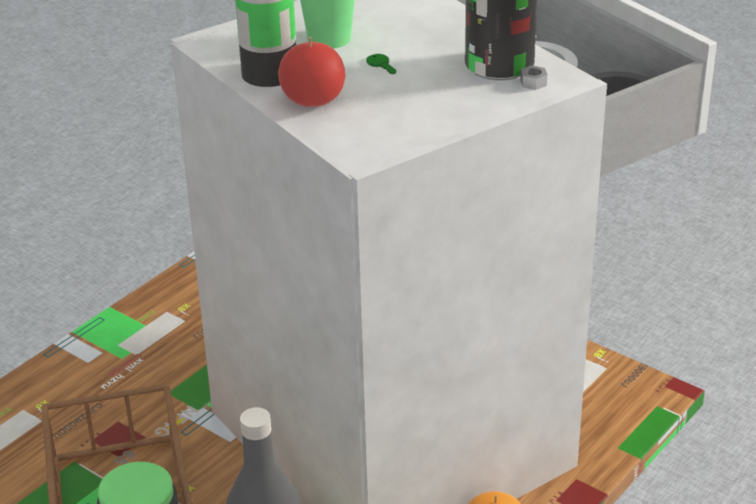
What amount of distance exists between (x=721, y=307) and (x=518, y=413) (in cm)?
191.3

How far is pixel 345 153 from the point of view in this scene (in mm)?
1413

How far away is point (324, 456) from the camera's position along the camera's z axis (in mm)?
1661

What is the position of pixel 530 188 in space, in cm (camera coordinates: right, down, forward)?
(15.9, -6.6, 152.4)

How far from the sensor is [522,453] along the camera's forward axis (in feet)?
5.715

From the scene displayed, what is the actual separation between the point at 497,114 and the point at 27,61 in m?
3.418

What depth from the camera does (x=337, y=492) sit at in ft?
5.465

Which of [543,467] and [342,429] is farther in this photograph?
[543,467]

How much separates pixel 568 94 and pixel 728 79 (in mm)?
3071

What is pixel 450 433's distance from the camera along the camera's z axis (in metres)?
1.641

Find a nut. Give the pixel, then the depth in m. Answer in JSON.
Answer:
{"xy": [533, 77], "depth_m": 1.504}

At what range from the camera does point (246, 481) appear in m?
1.488

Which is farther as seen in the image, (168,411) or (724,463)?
(724,463)

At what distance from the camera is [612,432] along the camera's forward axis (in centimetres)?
187.4

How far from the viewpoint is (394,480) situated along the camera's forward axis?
1.622m

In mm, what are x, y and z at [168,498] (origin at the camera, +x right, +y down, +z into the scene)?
(-232, 273, 1612)

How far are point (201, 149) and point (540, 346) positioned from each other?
1.462 feet

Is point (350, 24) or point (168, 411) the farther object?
point (168, 411)
